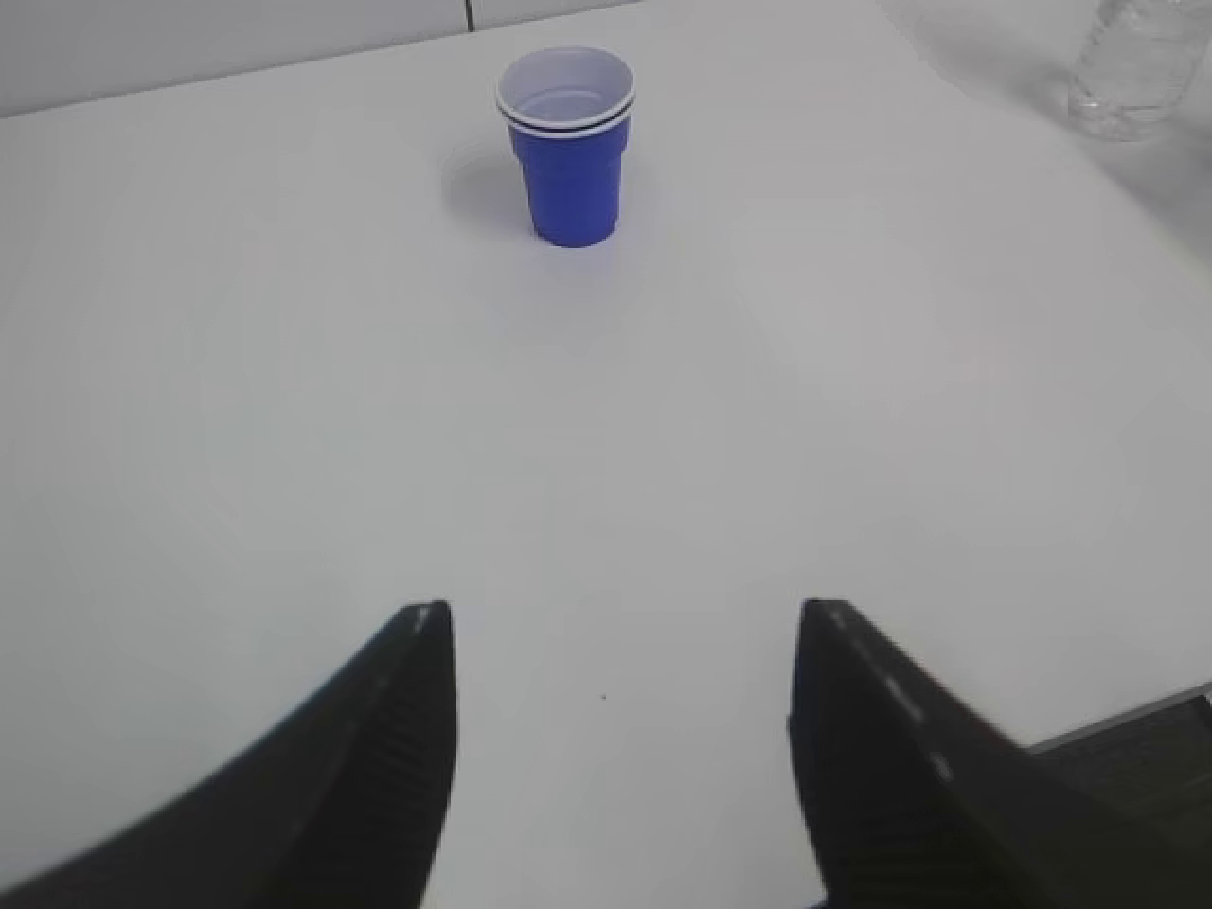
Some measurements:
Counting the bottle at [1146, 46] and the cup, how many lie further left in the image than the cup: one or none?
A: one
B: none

B

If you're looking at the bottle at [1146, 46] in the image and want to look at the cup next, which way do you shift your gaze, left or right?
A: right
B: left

B

